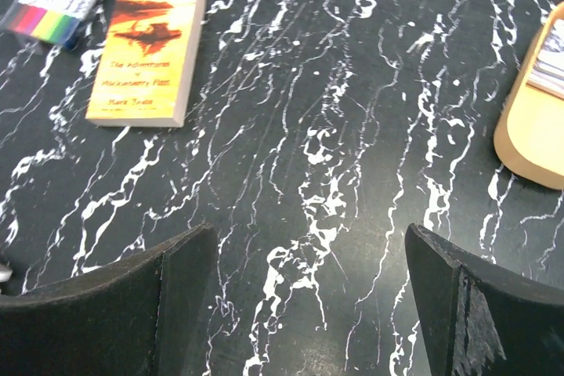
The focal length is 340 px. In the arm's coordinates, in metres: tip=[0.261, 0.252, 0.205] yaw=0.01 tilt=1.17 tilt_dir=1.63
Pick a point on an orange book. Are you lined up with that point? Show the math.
Orange book: pixel (142, 84)
Where the gripper would land if it went straight down: (339, 265)
Error right in the image ≈ -0.216 m
Error up in the image ≈ 0.200 m
Image right, in the arm's axes = (cos(yaw), sin(yaw)) = (cos(0.01), sin(0.01)) = (1.000, 0.010)
Image up, in the arm's axes = (-sin(yaw), cos(yaw)) = (-0.010, 1.000)
Move = error right * image right + error up * image up = -0.216 * (1.000, 0.010) + 0.200 * (-0.010, 1.000) = (-0.218, 0.198) m
Goal = tip + move = (0.261, 0.252) + (-0.218, 0.198) = (0.043, 0.450) m
Distance to move = sqrt((-0.218)^2 + 0.198^2) = 0.294 m
Lined up (within 0.02 m)? 0.294 >= 0.02, so no
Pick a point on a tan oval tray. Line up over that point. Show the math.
Tan oval tray: pixel (559, 144)
Where the gripper would land if it went straight down: (339, 265)
Error right in the image ≈ 0.224 m
Error up in the image ≈ 0.115 m
Image right, in the arm's axes = (cos(yaw), sin(yaw)) = (cos(0.01), sin(0.01)) = (1.000, 0.010)
Image up, in the arm's axes = (-sin(yaw), cos(yaw)) = (-0.010, 1.000)
Move = error right * image right + error up * image up = 0.224 * (1.000, 0.010) + 0.115 * (-0.010, 1.000) = (0.223, 0.117) m
Goal = tip + move = (0.261, 0.252) + (0.223, 0.117) = (0.484, 0.369) m
Distance to move = sqrt(0.223^2 + 0.117^2) = 0.252 m
Lined up before moving (within 0.02 m)? 0.252 >= 0.02, so no
